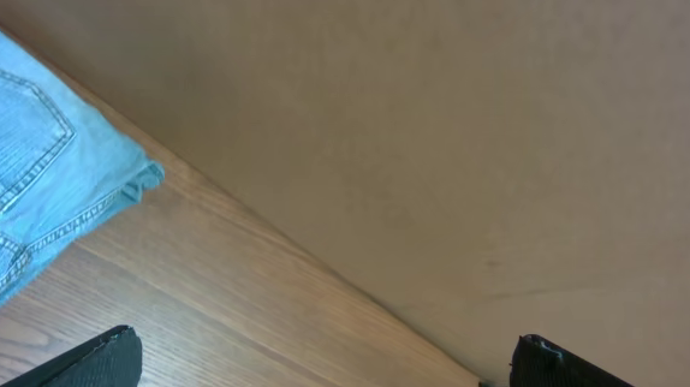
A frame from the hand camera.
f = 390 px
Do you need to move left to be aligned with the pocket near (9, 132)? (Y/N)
Y.
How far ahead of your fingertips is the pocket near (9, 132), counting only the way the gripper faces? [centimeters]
27.8
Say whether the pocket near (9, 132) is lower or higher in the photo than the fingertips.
Higher.
